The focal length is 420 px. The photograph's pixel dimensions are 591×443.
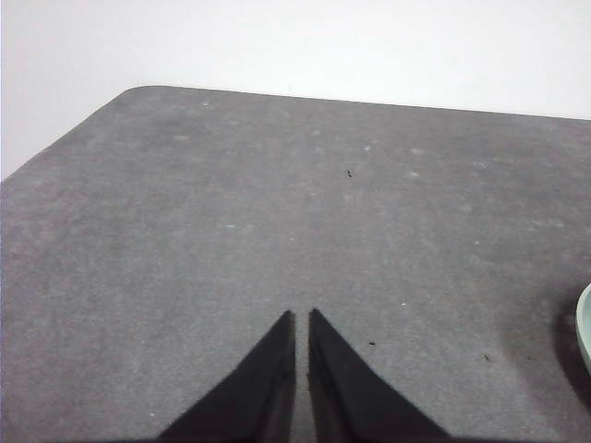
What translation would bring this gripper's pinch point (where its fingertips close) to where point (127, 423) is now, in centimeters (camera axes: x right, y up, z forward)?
(-9.0, -7.3, 9.1)

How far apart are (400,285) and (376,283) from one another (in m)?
0.018

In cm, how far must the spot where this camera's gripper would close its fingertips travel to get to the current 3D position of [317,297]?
18.0

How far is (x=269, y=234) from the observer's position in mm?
362

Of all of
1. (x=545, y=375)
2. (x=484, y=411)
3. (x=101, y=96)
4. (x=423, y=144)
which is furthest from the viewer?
(x=101, y=96)

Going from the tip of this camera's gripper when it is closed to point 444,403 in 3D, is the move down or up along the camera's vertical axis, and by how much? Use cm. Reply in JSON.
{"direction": "down", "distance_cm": 7.3}

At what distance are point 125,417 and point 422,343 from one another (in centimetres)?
17.9

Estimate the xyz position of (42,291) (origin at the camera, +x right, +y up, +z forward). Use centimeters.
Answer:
(-17.7, -4.7, 28.7)

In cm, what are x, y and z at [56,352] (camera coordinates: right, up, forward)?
(-14.4, -7.7, 24.7)

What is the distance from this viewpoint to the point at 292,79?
0.686 metres

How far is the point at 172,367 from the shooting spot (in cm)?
24.4

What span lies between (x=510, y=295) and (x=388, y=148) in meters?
0.277

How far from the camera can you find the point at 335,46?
2.153ft

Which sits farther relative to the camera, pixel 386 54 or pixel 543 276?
pixel 386 54

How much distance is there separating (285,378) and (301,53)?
0.641 metres

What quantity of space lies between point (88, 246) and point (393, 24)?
1.760 ft

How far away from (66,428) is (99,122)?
43.7 cm

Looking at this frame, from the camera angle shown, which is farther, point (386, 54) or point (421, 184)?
point (386, 54)

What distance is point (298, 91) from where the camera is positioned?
69.7 cm

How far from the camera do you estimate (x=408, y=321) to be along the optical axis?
0.288m

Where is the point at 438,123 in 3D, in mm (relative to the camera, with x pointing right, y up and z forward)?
(207, 151, 642)

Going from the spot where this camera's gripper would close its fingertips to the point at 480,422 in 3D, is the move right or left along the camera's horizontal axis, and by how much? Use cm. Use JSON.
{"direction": "right", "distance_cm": 9.6}

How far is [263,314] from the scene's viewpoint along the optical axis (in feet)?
0.930

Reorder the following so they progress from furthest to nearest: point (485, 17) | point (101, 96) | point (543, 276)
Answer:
1. point (101, 96)
2. point (485, 17)
3. point (543, 276)

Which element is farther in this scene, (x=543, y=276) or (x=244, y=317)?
(x=543, y=276)

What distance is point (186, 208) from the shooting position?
0.388 meters

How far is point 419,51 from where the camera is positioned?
2.156 ft
